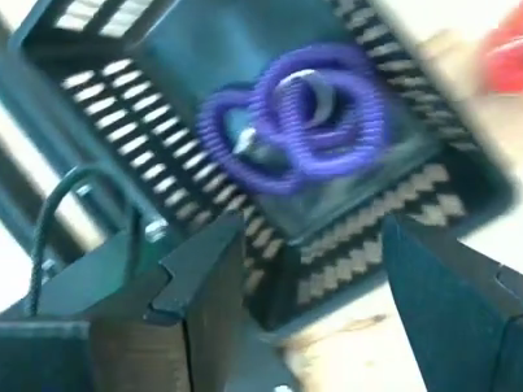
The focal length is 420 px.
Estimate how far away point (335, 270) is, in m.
0.173
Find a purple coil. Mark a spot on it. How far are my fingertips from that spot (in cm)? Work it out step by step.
Where the fingertips would meet: at (311, 235), depth ≈ 11.0 cm
Purple coil: at (331, 151), depth ≈ 17.3 cm
Ahead = object depth - fingertip depth = 17.3 - 11.0 = 6.3 cm
Right of the fingertips ≈ 1.4 cm
Down from the fingertips ≈ -2.4 cm
Straight-line distance = sqrt(ahead^2 + right^2 + down^2) = sqrt(6.3^2 + 1.4^2 + (-2.4)^2) = 6.9 cm
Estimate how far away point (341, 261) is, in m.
0.175
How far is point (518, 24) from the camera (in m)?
0.156
